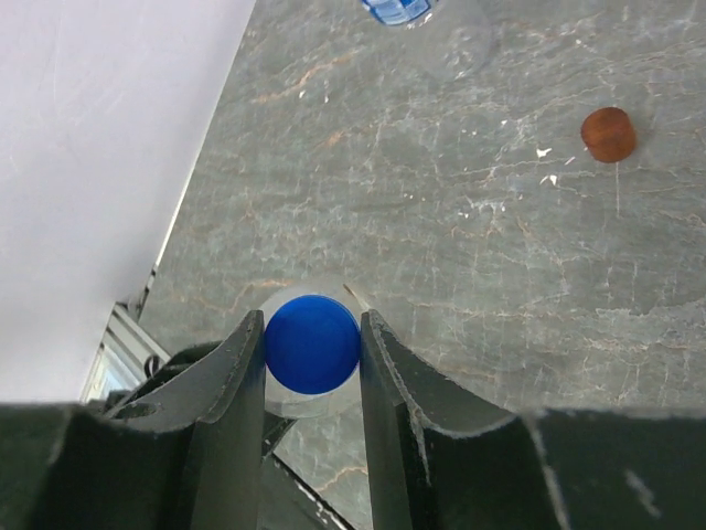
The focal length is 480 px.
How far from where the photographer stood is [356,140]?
1.668 ft

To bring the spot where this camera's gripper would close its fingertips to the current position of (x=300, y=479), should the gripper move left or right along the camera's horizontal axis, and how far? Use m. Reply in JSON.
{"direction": "left", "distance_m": 0.039}

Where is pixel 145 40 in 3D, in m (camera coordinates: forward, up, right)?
(0.673, 0.328, -0.304)

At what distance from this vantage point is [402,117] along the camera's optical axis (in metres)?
0.477

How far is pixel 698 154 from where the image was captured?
0.321 m

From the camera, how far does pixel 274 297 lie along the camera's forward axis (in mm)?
528

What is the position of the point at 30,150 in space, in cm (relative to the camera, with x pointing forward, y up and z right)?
(60.6, 15.3, -43.3)

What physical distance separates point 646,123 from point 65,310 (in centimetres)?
76.1

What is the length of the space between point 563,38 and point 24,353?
2.579 feet

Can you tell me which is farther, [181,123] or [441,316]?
[181,123]

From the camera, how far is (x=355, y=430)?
0.431 meters

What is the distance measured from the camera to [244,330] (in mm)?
121

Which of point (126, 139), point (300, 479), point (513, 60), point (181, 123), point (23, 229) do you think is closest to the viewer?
point (513, 60)

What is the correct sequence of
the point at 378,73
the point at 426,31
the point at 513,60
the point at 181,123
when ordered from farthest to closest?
the point at 181,123 > the point at 378,73 > the point at 513,60 > the point at 426,31

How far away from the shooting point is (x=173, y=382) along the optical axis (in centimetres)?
8.9

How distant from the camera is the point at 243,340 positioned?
0.113 m

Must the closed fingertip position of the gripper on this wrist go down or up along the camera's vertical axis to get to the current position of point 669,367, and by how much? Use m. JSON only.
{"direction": "down", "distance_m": 0.046}

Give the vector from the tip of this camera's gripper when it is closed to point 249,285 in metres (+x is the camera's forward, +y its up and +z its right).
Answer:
(0.415, -0.007, -0.112)

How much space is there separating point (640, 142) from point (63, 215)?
0.697 metres

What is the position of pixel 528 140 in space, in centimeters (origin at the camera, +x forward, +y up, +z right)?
(39.2, 9.9, 14.0)

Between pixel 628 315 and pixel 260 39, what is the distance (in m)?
0.580

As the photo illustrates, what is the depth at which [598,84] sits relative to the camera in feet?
1.208

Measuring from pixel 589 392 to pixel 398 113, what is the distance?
30.3 cm

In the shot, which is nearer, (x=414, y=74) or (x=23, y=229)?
(x=414, y=74)

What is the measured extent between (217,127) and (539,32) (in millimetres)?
448

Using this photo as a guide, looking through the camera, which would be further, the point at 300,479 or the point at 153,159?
the point at 153,159

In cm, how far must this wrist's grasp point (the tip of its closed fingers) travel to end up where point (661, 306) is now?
26.5
